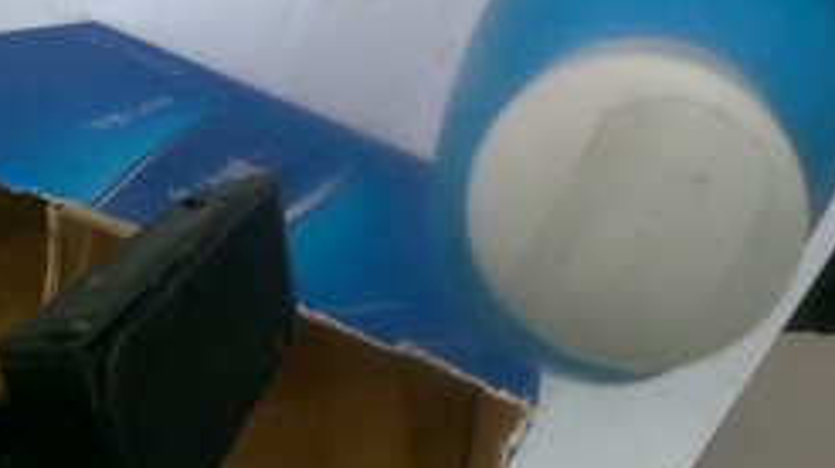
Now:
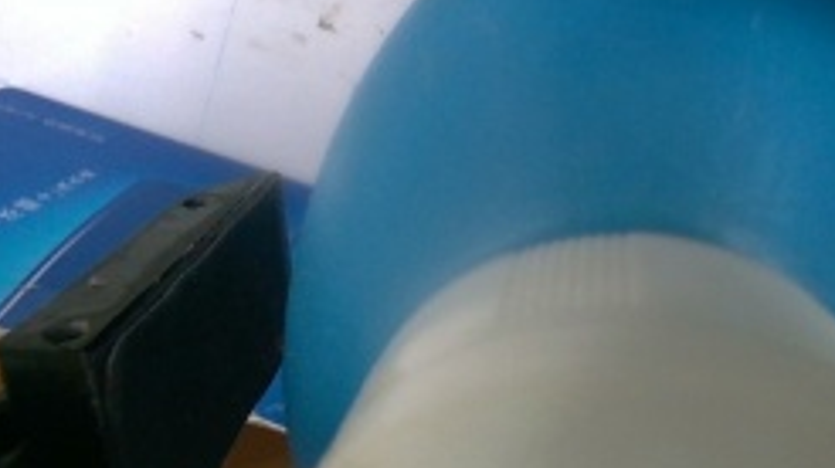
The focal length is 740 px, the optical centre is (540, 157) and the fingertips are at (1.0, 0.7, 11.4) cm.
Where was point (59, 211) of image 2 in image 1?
[144, 127]
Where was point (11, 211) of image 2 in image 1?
[103, 123]
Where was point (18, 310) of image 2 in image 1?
[117, 202]
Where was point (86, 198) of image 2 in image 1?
[167, 119]
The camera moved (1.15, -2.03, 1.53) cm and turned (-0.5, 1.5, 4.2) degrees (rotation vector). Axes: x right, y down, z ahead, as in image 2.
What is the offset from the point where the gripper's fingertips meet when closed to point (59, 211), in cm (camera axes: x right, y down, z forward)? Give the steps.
Same point in image 1: (144, 127)
Lens distortion: small
With the camera's turn undone = (144, 127) rotated by (0.5, -1.5, -4.2) degrees = (117, 150)
Disparity in y = 150 - 211 = -61 px
Pixels from centre = 150 - 157 = -7 px
Depth = (focal length * move down - pixels from centre * move ahead) / disparity = (740 * (-2.03) - (-7) * 1.53) / (-61) = (-1502.2 - (-10.71)) / (-61) = -1491.49 / (-61) = 24.5 cm
Right of the camera = (x - centre x) * depth / focal length = (59 - 540) * 24.5 / 740 = -15.9 cm
Down from the camera = (y - centre y) * depth / focal length = (211 - 157) * 24.5 / 740 = 1.8 cm
Offset = (right, down, depth) - fingertips = (-15.9, 1.8, 24.5) - (1.0, 0.7, 11.4) = (-16.9, 1.1, 13.1) cm
Between the fingers? no
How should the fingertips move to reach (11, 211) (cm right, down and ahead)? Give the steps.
Same point in image 1: (103, 123)
Lens distortion: small
With the camera's turn undone = (103, 123) rotated by (0.5, -1.5, -4.2) degrees = (75, 149)
Disparity in x = 75 - 11 = 64 px
Pixels from centre = 75 - 540 = -465 px
Depth = (focal length * move right - pixels from centre * move ahead) / disparity = (740 * 1.15 - (-465) * 1.53) / 64 = (851 - (-711.45)) / 64 = 1562.45 / 64 = 24.4 cm
Right of the camera ~ -17.7 cm
Down from the camera ~ 1.8 cm
Offset = (right, down, depth) - fingertips = (-17.7, 1.8, 24.4) - (1.0, 0.7, 11.4) = (-18.7, 1.1, 13.0) cm
Between the fingers? no
